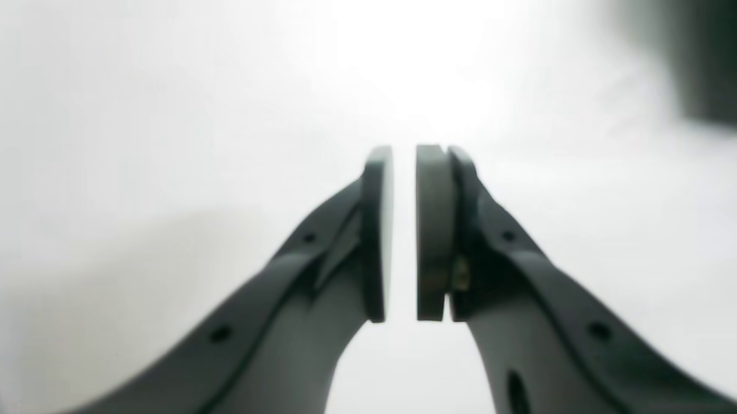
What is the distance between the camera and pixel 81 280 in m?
0.296

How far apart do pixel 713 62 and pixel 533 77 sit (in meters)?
0.074

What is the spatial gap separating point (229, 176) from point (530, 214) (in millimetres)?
171

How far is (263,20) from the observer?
23.7 centimetres

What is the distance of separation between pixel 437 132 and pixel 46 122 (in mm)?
271

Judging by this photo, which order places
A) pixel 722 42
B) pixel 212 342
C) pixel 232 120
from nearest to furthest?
pixel 212 342 < pixel 722 42 < pixel 232 120

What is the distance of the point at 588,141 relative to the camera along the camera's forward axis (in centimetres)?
17.7

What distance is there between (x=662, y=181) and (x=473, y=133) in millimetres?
87

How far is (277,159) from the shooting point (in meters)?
0.238

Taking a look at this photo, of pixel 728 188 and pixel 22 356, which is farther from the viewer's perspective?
pixel 22 356

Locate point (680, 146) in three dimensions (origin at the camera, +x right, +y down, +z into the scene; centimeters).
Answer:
(13.6, -2.6, 16.3)

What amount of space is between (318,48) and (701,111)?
0.616ft

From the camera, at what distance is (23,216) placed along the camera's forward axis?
31.1 centimetres

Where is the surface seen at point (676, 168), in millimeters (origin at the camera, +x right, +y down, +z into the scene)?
(135, -17, 164)

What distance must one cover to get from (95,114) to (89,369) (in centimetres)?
17.1

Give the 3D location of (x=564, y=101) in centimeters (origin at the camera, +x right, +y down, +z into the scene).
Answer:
(9.1, -4.9, 18.0)

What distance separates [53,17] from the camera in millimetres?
296

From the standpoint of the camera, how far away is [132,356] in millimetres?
285

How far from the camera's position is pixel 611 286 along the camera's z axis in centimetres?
17.6

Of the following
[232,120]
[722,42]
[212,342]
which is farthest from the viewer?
[232,120]

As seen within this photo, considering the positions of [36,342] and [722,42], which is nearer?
[722,42]

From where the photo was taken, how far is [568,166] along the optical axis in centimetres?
18.1
